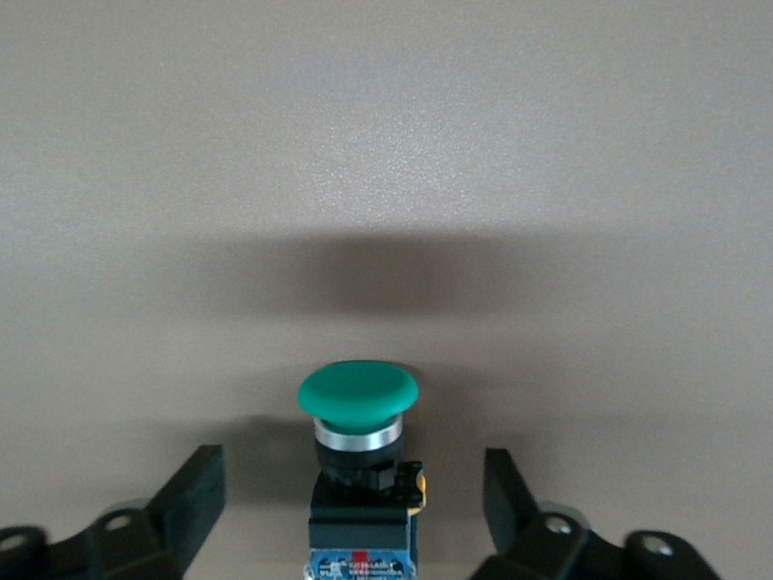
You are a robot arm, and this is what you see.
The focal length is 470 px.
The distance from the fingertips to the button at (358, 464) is 0.8 inches.
